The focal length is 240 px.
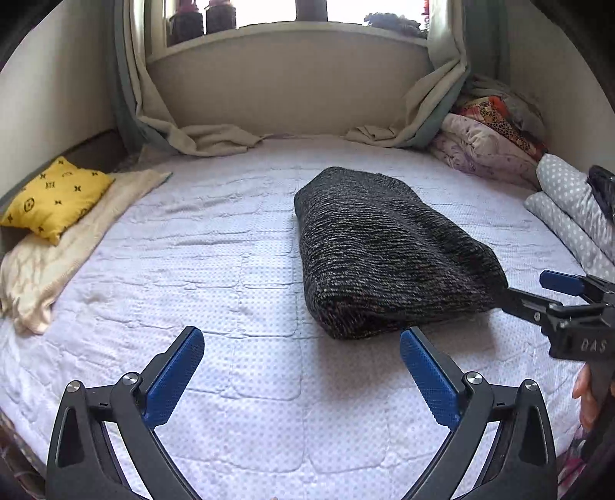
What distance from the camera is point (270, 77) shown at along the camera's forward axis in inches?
29.32

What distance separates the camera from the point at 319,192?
30.8cm

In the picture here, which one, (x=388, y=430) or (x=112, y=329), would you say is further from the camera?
(x=112, y=329)

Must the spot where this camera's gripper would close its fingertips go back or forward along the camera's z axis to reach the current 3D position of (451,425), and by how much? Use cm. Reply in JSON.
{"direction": "back", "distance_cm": 7.5}

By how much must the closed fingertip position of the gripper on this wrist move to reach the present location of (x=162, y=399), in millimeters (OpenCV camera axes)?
(-52, 17, -64)

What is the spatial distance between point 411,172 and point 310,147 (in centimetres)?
37.4

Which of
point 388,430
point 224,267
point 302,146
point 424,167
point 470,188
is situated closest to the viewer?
point 388,430

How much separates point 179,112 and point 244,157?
468mm

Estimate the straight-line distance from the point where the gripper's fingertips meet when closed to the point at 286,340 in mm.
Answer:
112

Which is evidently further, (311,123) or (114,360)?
(311,123)

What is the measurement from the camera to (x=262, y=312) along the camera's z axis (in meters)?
0.261

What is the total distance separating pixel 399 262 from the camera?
0.707 ft

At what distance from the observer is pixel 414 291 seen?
200 millimetres

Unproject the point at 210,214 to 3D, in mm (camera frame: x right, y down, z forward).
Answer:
(-189, -96, 455)

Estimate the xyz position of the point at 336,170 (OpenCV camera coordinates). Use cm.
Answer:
(6.1, -16.3, 40.1)

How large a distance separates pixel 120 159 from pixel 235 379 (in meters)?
1.189

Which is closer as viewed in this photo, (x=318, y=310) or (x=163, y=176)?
(x=318, y=310)

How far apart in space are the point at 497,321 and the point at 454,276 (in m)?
0.115

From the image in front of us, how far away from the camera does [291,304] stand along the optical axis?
0.269 m

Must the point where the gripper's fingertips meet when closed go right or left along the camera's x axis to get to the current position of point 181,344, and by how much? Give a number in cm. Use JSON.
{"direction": "left", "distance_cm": 5.5}

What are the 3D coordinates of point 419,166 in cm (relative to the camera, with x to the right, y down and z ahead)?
(36.9, -29.7, 63.7)

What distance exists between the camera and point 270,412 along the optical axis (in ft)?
0.572

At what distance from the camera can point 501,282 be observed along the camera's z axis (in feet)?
0.606

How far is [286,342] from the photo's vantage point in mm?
230

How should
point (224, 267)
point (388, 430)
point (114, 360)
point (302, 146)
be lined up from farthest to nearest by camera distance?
point (302, 146), point (224, 267), point (114, 360), point (388, 430)

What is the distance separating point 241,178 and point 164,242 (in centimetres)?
27.9

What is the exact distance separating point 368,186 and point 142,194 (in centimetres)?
63.2
